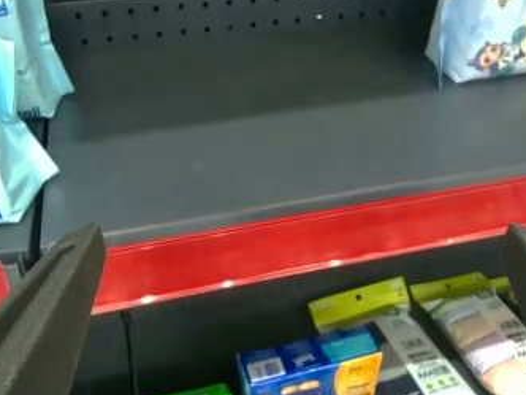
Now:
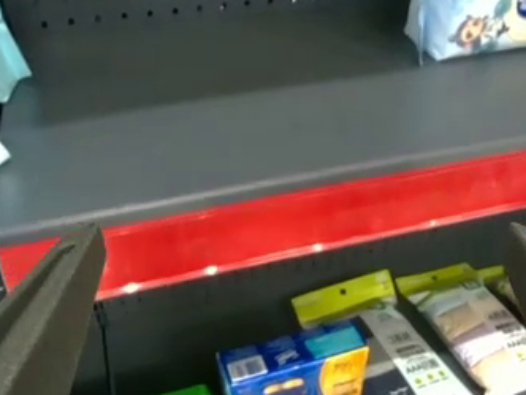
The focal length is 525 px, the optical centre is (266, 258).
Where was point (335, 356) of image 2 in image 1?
[350, 360]
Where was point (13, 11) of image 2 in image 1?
[57, 30]
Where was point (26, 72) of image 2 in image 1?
[69, 88]
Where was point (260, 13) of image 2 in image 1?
[287, 32]
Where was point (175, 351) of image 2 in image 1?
[195, 350]
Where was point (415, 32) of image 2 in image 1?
[435, 55]
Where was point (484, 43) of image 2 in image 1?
[501, 67]
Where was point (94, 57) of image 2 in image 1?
[131, 74]
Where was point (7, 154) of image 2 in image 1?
[56, 169]
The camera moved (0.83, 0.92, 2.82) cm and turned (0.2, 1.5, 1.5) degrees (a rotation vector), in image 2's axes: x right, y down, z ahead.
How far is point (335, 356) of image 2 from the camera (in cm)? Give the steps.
In image 1: (350, 360)
Lens distortion: small
With the camera's turn undone = (350, 360) rotated by (-0.2, -1.5, -1.5) degrees = (339, 359)
Shift in x = 339 - 335 = 4 px, too small to triangulate
Depth: about 55.6 cm
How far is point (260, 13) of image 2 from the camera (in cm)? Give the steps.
In image 1: (287, 32)
Lens distortion: small
With the camera's turn undone = (287, 32) rotated by (-0.2, -1.5, -1.5) degrees = (267, 34)
Shift in y = 34 - 13 = 21 px
Pixels from centre = 34 - 258 = -224 px
Depth = (focal length * move down - pixels from centre * move ahead) / shift = (525 * 0.92 - (-224) * 2.82) / 21 = (483 - (-631.68)) / 21 = 1114.68 / 21 = 53.1 cm
